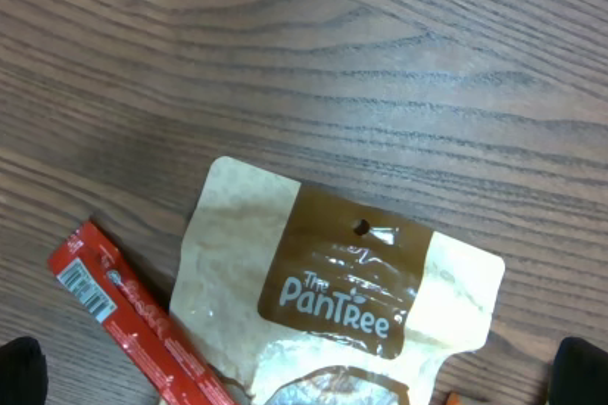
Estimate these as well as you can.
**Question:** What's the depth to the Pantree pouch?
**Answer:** approximately 21.9 centimeters

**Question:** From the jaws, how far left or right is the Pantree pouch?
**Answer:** right by 1.8 centimeters

